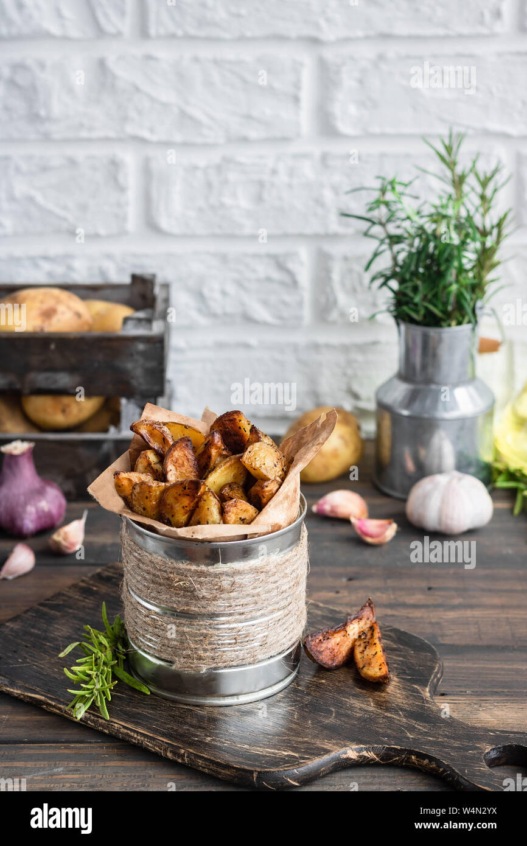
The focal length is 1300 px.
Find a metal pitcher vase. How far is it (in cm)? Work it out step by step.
Location: (433, 410)
Opposite edges: (403, 498), (448, 327)
Apparent size = sqrt((448 - 403)^2 + (498 - 327)^2) = 177 px
True size: about 11.0 cm
Distance from the camera = focal length * true size / apparent size = 1300 * 11.0 / 177 = 80.8 cm
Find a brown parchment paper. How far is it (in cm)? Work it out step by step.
Location: (223, 531)
Opposite edges: (88, 492), (310, 460)
Apparent size = sqrt((310 - 88)^2 + (492 - 460)^2) = 224 px
True size: about 10.4 cm
Distance from the camera = focal length * true size / apparent size = 1300 * 10.4 / 224 = 60.4 cm
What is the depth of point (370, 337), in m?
0.919
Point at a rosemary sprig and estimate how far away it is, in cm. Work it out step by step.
Location: (437, 240)
Opposite edges: (420, 325), (456, 136)
Apparent size = sqrt((456 - 420)^2 + (325 - 136)^2) = 192 px
True size: about 12.1 cm
Distance from the camera = focal length * true size / apparent size = 1300 * 12.1 / 192 = 81.9 cm
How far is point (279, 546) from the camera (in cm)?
59.7
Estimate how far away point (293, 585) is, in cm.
61.0
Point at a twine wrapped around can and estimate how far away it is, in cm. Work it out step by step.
Location: (214, 605)
Opposite edges: (125, 605), (303, 605)
Apparent size = 303 - 125 = 178 px
True size: about 8.2 cm
Distance from the camera = focal length * true size / apparent size = 1300 * 8.2 / 178 = 59.9 cm
